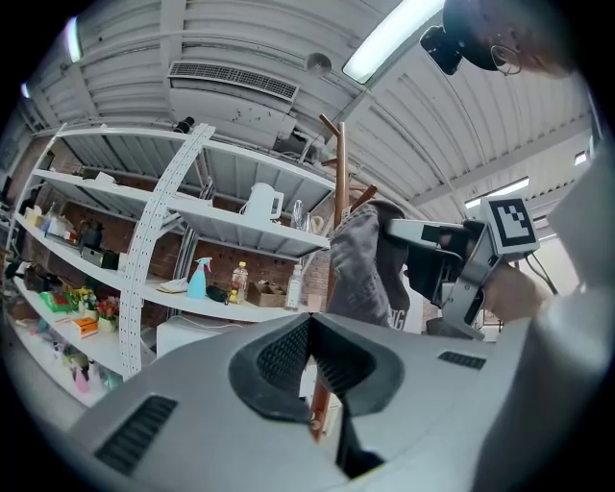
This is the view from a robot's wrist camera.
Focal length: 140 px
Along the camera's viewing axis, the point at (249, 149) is 136 cm out.
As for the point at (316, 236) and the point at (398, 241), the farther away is the point at (316, 236).
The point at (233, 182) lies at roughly 103 cm from the camera.
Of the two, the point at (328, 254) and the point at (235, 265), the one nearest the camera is the point at (235, 265).
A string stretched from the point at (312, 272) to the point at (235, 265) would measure 75 cm.
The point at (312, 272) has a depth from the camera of 149 cm.
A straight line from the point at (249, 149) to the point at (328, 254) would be 147 cm long.
